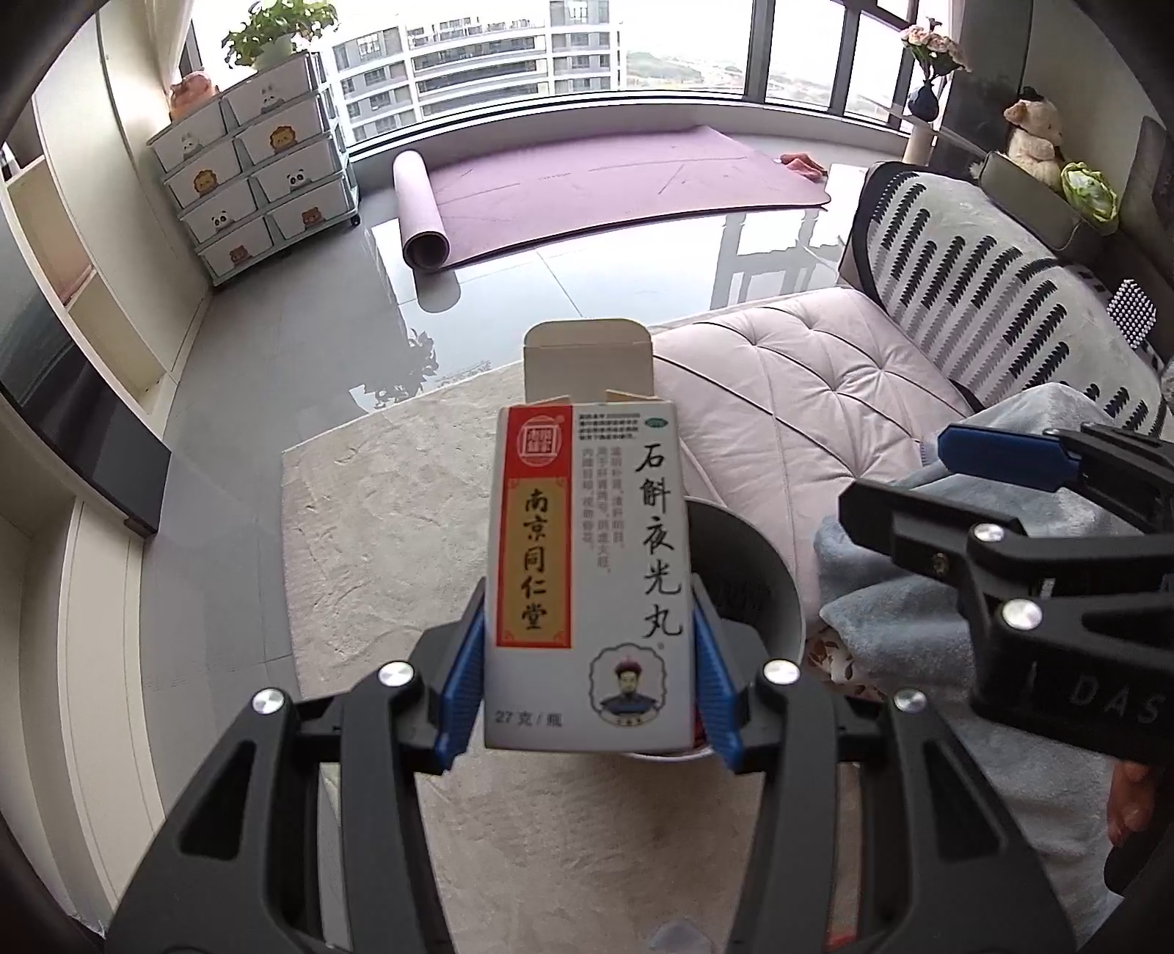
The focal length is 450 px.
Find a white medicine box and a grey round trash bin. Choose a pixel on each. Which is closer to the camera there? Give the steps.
White medicine box: at (588, 566), depth ≈ 10.2 cm
Grey round trash bin: at (749, 580), depth ≈ 38.5 cm
Comparison: 10.2 < 38.5
Answer: white medicine box
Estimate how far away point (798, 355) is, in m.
0.727
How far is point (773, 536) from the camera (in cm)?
55.2
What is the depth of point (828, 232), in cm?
121.0
